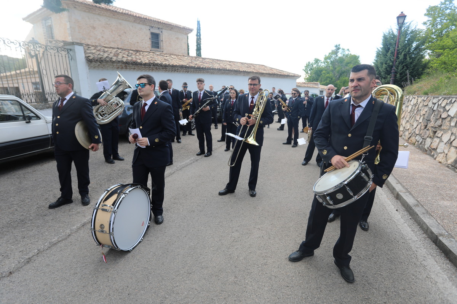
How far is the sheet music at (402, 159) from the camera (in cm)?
309.6
